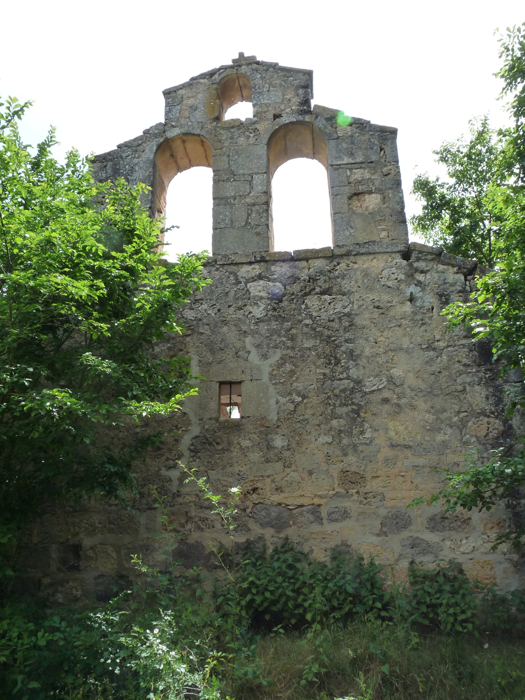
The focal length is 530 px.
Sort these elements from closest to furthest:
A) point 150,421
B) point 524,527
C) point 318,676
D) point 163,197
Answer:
1. point 318,676
2. point 524,527
3. point 150,421
4. point 163,197

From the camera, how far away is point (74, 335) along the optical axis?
5.22 meters

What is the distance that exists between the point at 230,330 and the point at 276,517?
5.95 feet

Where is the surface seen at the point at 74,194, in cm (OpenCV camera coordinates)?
(-137, -114, 384)

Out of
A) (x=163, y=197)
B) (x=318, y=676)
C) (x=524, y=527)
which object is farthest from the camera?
(x=163, y=197)

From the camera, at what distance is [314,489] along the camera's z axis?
473 centimetres

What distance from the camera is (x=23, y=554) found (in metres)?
4.69

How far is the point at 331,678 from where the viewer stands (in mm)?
3432

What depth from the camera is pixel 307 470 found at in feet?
15.7

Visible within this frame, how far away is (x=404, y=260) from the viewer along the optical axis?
5242 millimetres

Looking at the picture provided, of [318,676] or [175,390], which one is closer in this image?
[318,676]

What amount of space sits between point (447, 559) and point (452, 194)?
7.85m

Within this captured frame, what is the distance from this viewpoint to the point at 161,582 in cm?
425

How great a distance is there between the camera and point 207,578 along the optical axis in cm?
452

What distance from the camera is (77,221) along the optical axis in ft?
11.7

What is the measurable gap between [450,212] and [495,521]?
23.6ft

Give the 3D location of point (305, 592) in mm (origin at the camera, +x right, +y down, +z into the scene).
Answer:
(344, 1964, 4254)

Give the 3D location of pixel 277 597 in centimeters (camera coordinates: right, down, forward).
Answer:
(12, 198, 420)

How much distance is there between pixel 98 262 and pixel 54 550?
8.87 ft

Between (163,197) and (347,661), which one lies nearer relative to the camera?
(347,661)

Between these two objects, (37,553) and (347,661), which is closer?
(347,661)

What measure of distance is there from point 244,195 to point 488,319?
293cm

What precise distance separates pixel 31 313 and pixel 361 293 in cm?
300
